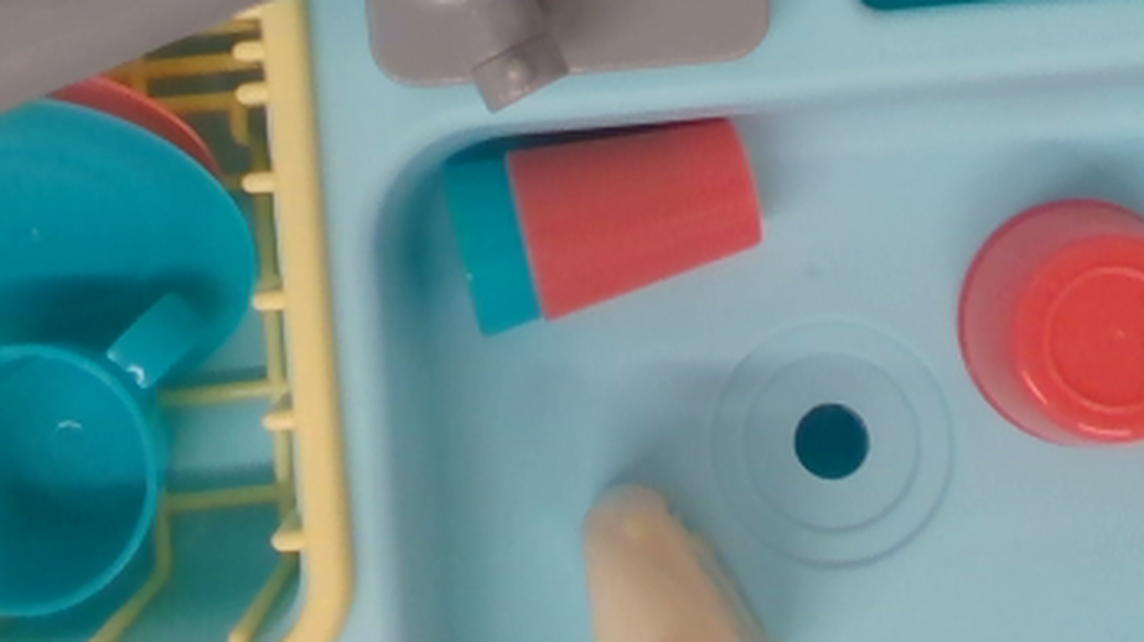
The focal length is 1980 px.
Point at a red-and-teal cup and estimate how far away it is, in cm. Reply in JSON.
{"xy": [604, 219], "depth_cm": 45.2}
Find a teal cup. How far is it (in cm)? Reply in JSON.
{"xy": [17, 477], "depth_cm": 47.4}
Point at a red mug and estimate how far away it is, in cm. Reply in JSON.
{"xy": [1113, 337], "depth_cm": 44.0}
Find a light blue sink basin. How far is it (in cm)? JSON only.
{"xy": [1012, 154], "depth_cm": 48.5}
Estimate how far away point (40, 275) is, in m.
0.46
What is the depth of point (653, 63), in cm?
41.3
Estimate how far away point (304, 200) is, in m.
0.42
